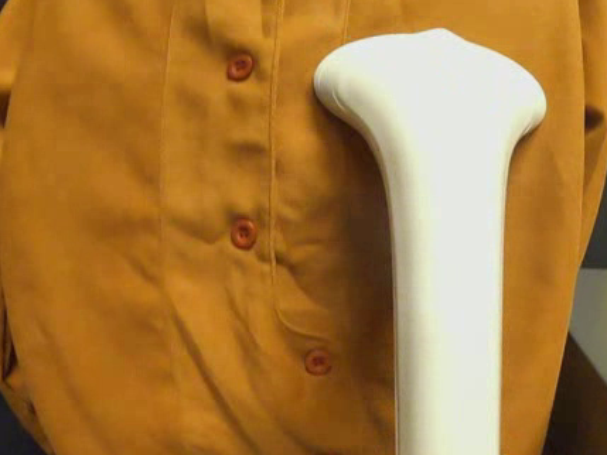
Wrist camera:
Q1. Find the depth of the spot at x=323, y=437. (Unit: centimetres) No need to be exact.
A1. 23cm

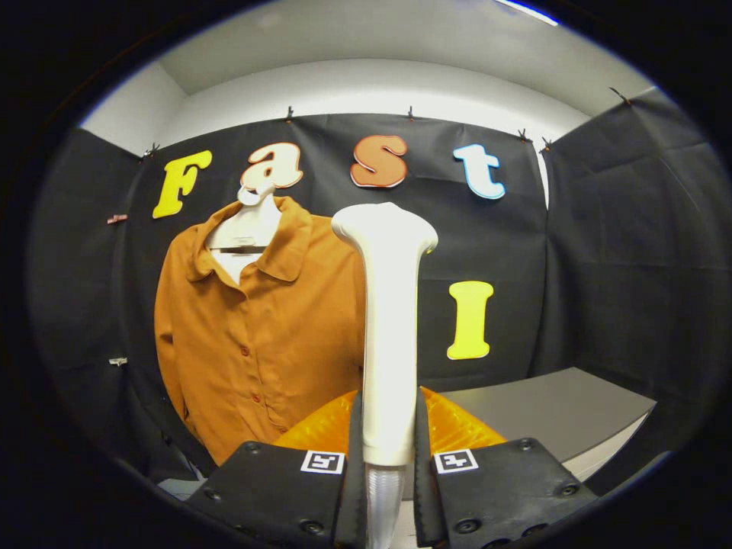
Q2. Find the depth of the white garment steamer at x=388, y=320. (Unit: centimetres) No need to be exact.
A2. 12cm

